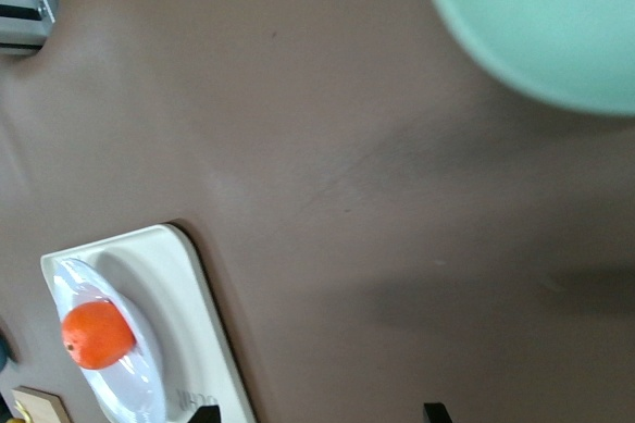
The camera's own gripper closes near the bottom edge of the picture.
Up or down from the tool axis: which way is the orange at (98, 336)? down
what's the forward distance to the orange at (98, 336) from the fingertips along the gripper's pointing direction approximately 29.1cm
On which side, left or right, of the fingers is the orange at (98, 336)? left
